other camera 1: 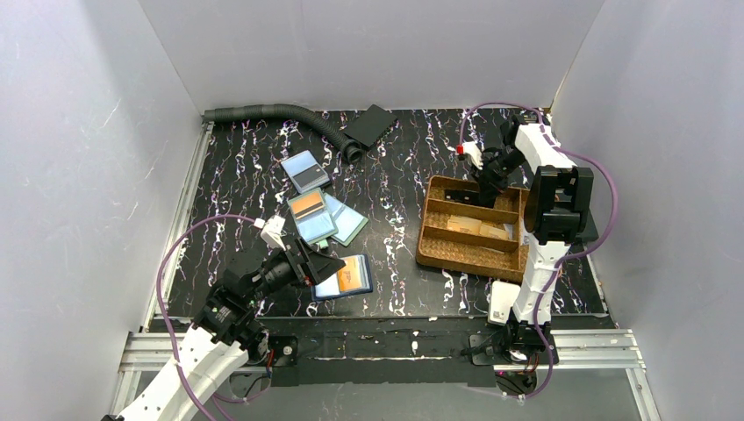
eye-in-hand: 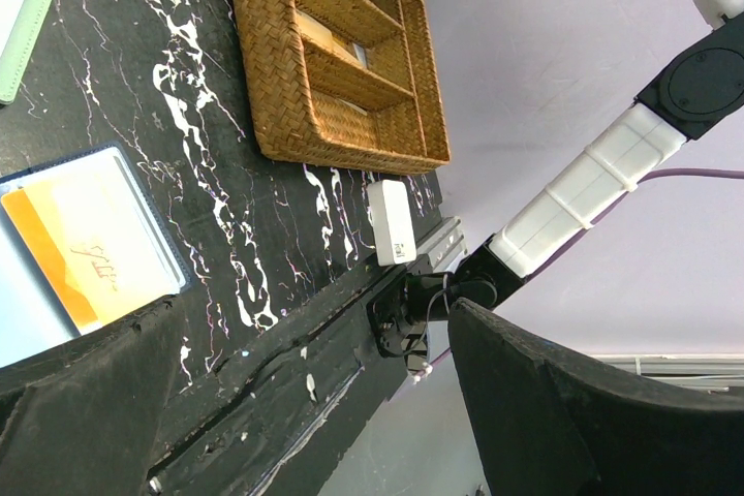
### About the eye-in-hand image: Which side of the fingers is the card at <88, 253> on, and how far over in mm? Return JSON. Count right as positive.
{"right_mm": -121}

